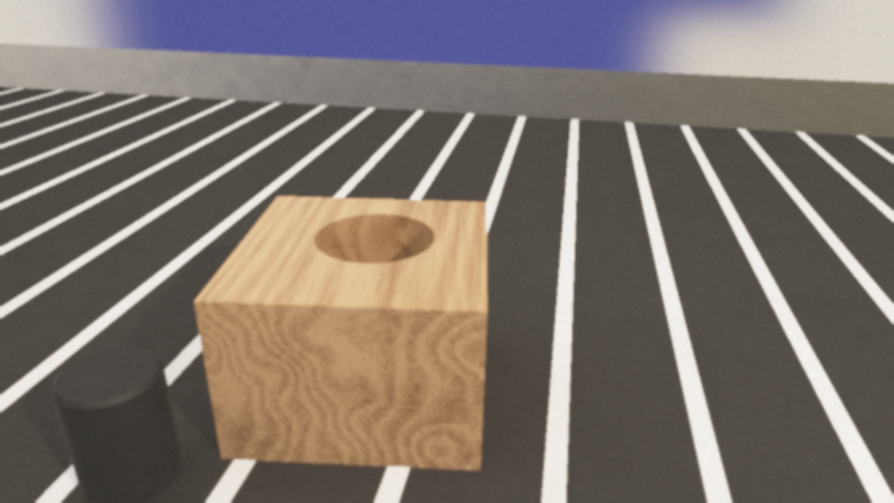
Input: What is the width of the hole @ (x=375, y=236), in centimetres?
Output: 4.4 cm
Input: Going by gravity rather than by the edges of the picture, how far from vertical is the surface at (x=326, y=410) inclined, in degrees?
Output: 0 degrees
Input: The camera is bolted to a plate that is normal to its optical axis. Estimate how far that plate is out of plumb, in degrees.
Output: 26 degrees
